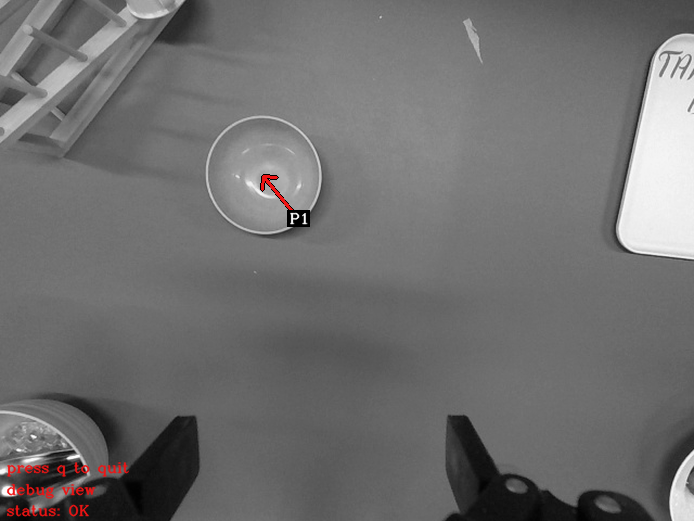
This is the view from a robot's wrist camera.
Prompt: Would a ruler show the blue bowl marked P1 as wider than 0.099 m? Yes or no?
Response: Yes.

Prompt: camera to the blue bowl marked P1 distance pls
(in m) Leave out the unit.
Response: 0.524

